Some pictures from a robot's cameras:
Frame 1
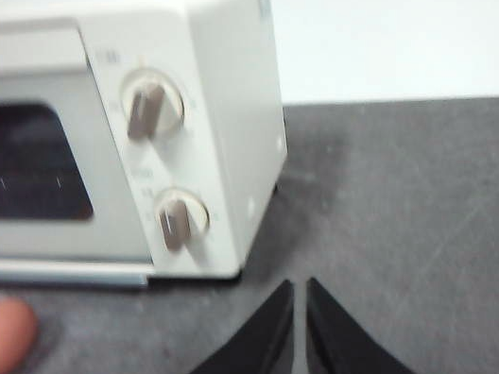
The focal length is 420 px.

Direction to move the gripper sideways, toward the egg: left.
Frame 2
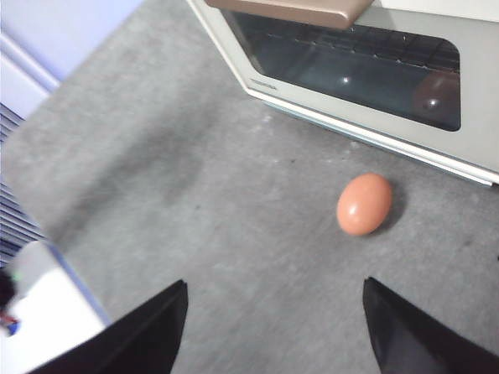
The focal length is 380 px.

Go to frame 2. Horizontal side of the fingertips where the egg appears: right
